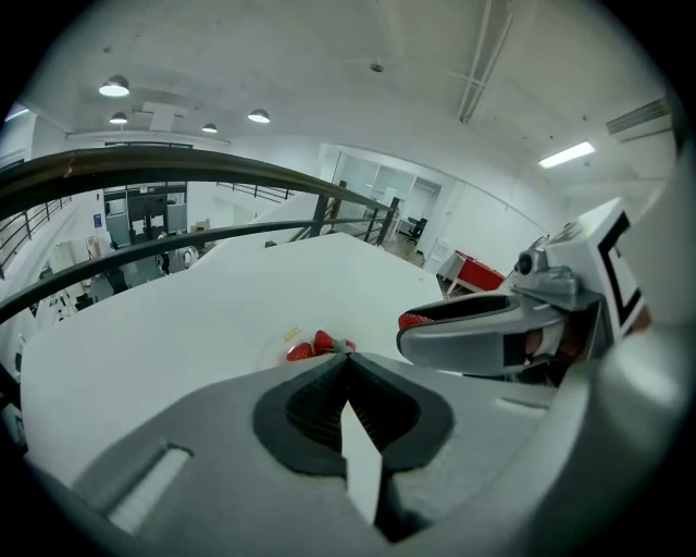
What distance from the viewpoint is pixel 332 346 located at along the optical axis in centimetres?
21.8

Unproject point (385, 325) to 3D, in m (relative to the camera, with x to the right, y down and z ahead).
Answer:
(0.085, 0.114, 0.352)

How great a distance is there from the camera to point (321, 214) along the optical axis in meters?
0.899

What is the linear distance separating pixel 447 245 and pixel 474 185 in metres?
1.462

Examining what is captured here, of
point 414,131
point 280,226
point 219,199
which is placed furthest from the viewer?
point 219,199

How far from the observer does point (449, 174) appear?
2790mm

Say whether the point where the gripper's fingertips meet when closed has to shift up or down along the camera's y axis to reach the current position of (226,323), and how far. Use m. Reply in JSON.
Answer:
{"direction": "down", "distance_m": 0.026}

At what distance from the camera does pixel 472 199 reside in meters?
2.827

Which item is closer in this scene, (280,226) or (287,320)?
(287,320)

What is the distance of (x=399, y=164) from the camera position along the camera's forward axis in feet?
13.228

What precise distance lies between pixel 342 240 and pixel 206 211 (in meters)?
7.363

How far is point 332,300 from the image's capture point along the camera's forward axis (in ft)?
1.227

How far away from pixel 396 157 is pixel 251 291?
404.5cm

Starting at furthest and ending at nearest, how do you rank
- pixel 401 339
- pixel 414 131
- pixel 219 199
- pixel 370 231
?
1. pixel 219 199
2. pixel 414 131
3. pixel 370 231
4. pixel 401 339

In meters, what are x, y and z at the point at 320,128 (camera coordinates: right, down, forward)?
(-0.689, -3.694, 3.306)

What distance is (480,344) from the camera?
0.066m

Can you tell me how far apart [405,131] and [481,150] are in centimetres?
167.9

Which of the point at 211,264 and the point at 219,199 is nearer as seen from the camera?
the point at 211,264

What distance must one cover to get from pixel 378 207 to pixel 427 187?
14.313ft

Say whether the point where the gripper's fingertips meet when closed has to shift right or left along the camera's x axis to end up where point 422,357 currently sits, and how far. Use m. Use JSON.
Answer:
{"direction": "right", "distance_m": 0.039}

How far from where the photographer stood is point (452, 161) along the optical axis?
104.83 inches

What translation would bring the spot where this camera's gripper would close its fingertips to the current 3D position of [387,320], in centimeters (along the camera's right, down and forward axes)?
(8.7, 5.4, 26.3)

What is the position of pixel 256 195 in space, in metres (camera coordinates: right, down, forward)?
(-3.035, -2.646, 4.726)

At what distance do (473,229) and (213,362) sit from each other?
13.898 ft

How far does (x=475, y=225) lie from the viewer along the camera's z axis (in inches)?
116.81

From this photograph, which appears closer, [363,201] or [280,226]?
[280,226]

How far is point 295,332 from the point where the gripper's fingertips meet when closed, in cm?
18.5
